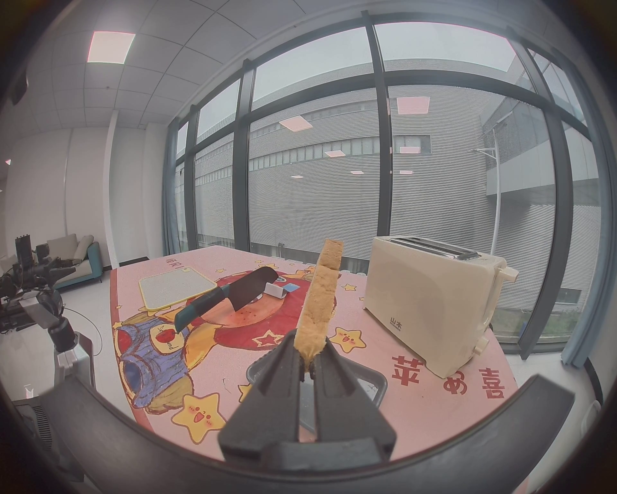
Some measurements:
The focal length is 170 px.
### For a two-finger grasp, how wide is the slice, in cm? Tell me briefly.
About 1.6 cm.

### What's the camera's distance to the slice, in cm? Tell me briefly.
8.3 cm.

